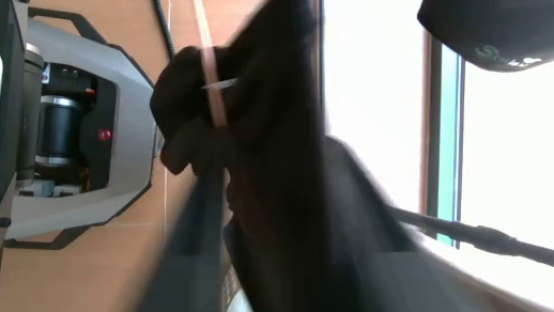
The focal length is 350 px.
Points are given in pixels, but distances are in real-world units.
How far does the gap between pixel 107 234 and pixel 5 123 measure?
0.85 m

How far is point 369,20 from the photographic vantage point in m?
1.21

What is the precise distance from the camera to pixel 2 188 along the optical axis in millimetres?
315

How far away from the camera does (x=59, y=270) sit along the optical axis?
3.368 ft

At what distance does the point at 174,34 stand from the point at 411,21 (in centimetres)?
81.6

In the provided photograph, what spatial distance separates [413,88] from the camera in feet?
4.13

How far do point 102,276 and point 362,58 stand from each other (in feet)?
3.69

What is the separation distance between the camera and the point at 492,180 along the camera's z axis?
1322 mm

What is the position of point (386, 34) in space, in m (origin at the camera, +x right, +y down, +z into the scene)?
(0.375, -0.420, 1.225)

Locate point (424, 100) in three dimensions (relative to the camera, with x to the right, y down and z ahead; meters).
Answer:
(0.520, -0.197, 1.272)

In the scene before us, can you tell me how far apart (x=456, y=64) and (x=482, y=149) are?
0.32 m

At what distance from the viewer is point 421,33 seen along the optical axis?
1.26 m

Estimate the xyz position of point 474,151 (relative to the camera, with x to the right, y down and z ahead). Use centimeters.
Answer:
(71.9, -1.8, 131.5)

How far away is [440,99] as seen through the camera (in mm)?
1275

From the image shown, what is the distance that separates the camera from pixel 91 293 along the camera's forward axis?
3.449 ft

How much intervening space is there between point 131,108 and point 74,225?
0.35 metres

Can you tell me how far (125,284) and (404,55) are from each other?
4.024 feet

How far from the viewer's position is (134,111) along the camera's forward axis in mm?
860
